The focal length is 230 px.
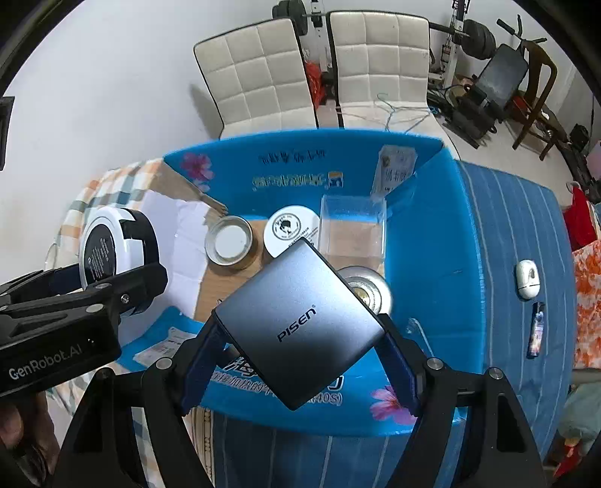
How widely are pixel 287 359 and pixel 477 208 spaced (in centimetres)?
33.5

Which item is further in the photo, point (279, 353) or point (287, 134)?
point (287, 134)

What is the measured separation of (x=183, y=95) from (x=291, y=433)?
3.843ft

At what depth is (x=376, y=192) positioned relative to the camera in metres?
0.25

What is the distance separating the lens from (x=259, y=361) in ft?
0.28

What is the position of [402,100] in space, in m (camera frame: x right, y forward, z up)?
(0.440, 0.739, 0.649)

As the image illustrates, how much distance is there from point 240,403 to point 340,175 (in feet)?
0.78

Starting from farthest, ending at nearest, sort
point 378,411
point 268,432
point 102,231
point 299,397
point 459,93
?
point 459,93
point 268,432
point 378,411
point 102,231
point 299,397

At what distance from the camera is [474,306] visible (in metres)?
0.13

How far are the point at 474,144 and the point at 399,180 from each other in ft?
5.02

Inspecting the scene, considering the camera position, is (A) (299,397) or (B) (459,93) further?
(B) (459,93)

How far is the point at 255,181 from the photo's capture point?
259 millimetres

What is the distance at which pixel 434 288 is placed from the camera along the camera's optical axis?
0.18 meters

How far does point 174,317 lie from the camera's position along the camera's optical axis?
25.8cm

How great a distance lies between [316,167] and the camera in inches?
9.22

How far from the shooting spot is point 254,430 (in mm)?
221

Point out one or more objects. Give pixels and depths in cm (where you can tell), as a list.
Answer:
- silver tin [364, 291]
- grey power bank [297, 327]: 9.0 cm
- open blue box [421, 240]: 20.7 cm
- blue striped cloth [518, 233]

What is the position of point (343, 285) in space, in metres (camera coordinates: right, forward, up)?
(0.019, 0.094, -0.013)
